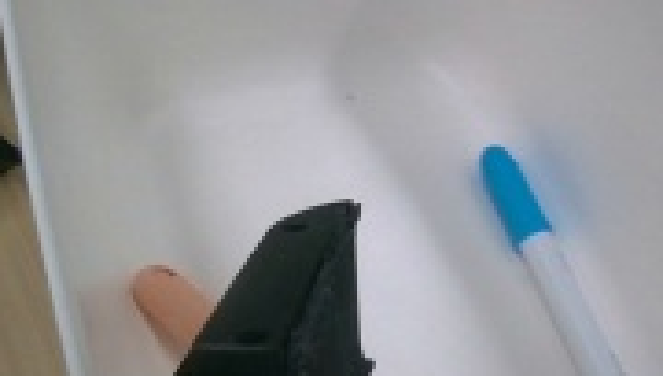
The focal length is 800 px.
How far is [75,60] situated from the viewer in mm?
278

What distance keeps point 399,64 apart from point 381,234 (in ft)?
0.278

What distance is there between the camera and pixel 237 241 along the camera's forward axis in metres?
0.312

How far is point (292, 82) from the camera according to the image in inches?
13.92

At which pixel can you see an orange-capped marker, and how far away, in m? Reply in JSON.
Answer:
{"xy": [167, 304], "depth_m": 0.279}

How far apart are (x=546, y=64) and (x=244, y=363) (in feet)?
0.875

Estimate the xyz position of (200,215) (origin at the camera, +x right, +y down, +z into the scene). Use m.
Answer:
(-0.048, 0.011, 0.318)

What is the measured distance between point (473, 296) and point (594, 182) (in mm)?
65

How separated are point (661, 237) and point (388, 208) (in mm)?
109

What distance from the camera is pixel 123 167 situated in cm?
31.2

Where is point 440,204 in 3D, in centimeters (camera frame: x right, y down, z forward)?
(4.5, 0.7, 32.6)

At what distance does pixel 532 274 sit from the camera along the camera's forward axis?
30.0 cm

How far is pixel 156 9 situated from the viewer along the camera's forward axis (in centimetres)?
31.0

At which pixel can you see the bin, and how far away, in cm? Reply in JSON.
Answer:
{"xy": [163, 105], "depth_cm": 33.6}

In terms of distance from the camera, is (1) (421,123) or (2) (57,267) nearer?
(2) (57,267)

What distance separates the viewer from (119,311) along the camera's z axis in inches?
10.55

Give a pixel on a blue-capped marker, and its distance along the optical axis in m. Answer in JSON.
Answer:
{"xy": [565, 296], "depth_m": 0.288}

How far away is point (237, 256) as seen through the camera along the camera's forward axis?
30.8cm

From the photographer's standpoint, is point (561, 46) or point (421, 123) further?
point (421, 123)

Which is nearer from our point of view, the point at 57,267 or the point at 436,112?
the point at 57,267
